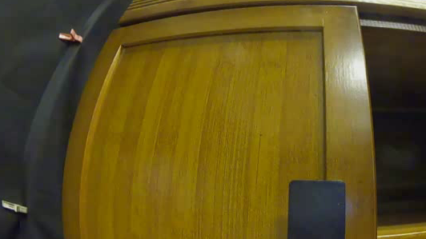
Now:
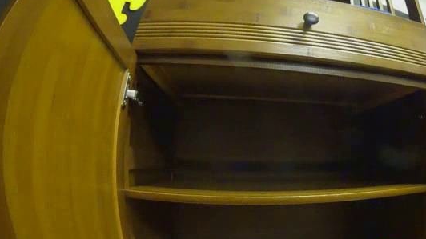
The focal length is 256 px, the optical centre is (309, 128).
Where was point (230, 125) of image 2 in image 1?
hidden
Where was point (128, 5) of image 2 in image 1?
hidden
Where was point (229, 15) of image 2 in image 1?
out of view
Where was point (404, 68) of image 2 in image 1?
out of view
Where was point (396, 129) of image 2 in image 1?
out of view
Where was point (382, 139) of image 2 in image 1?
out of view
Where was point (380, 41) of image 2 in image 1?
out of view
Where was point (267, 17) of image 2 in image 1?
out of view
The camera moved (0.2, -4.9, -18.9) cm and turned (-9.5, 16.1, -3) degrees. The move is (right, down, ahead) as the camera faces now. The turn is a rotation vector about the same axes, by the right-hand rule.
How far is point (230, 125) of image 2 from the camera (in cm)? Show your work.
Match in image 1: hidden, so can't triangulate
Estimated depth ≈ 71.7 cm
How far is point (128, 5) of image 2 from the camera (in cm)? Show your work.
Match in image 1: hidden, so can't triangulate
Estimated depth ≈ 68.2 cm
